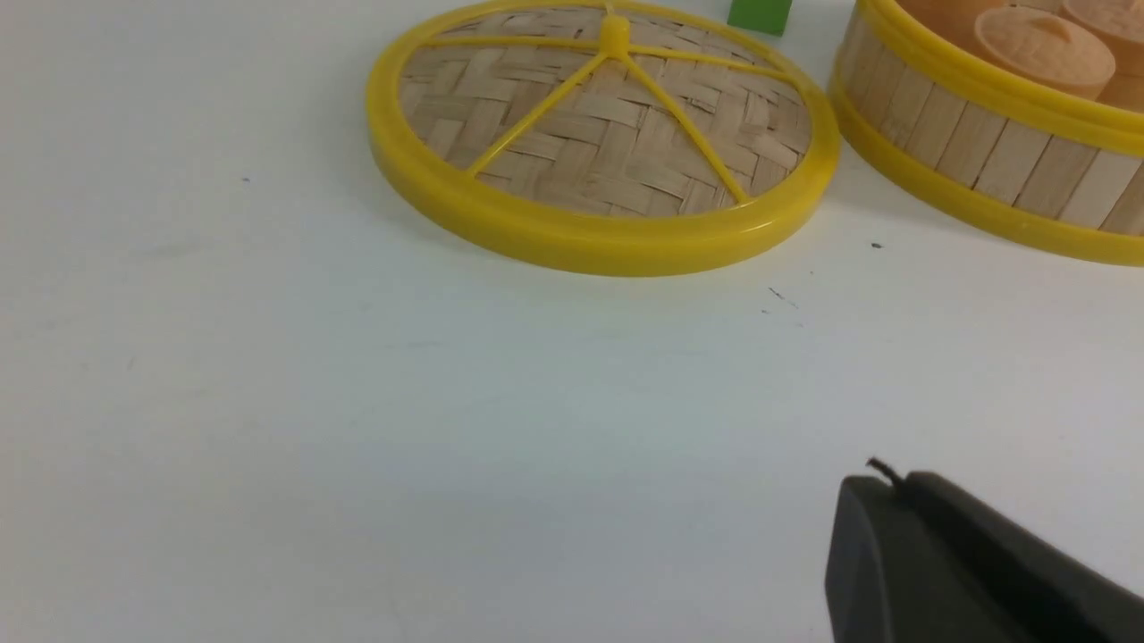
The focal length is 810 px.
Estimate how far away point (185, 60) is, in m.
0.385
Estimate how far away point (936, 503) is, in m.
0.105
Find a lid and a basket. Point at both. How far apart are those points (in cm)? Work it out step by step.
Lid: pixel (605, 138), depth ~ 32.2 cm
Basket: pixel (991, 148), depth ~ 33.5 cm
Difference in the image plane ~ 16.0 cm
Depth difference = 33.5 - 32.2 = 1.3 cm
Total distance = sqrt(difference in the image plane**2 + depth difference**2) = sqrt(16.0**2 + 1.3**2) = 16.1 cm
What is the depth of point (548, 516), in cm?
22.9
